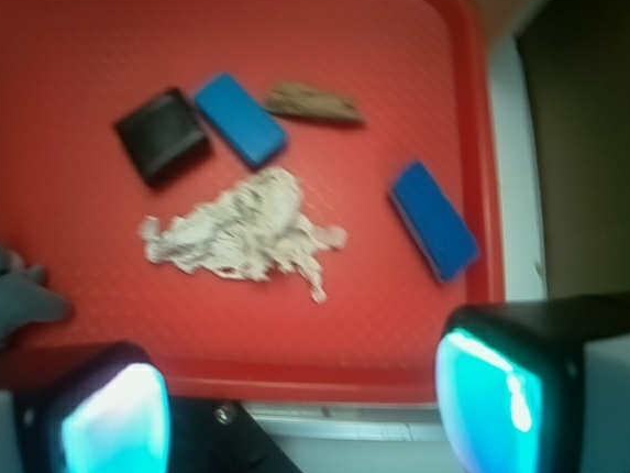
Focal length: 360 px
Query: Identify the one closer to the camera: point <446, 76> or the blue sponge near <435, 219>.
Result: The blue sponge near <435, 219>
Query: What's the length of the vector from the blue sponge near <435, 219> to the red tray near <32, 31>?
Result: 31.6 cm
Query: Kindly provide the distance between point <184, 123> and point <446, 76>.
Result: 19.1 cm
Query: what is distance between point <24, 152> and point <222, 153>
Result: 13.4 cm
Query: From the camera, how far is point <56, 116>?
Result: 22.9 cm
